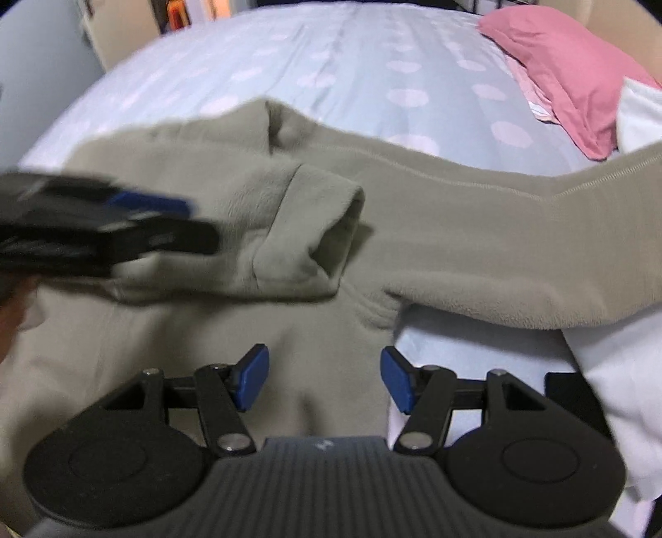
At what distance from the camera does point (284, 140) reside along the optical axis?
0.36 m

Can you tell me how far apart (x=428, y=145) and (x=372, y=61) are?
338 mm

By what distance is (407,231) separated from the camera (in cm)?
28.7

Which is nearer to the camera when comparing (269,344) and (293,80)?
(269,344)

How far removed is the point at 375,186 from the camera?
0.32 meters

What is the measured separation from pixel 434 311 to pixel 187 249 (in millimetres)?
206

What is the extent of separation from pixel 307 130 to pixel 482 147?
0.829 ft

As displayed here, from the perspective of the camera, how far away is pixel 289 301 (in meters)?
0.26

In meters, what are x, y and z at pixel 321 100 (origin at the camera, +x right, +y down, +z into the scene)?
(-0.008, -0.305, 0.468)

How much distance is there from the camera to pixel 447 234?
277mm

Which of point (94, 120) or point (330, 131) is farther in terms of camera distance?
point (94, 120)

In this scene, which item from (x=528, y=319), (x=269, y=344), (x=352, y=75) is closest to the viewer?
(x=528, y=319)

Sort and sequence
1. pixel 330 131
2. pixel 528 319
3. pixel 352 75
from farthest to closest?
pixel 352 75
pixel 330 131
pixel 528 319

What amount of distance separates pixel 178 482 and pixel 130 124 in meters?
0.73

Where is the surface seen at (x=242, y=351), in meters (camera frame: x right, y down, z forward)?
(-0.069, 0.060, 0.246)

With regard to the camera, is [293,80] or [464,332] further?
[293,80]

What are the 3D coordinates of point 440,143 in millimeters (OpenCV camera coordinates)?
(160, -191, 388)

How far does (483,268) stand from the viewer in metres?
0.24

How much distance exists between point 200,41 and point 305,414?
124.0cm

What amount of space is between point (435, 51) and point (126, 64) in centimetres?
125.2

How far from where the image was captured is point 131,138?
12.94 inches

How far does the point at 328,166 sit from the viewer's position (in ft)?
1.13

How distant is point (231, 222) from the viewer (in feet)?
0.80
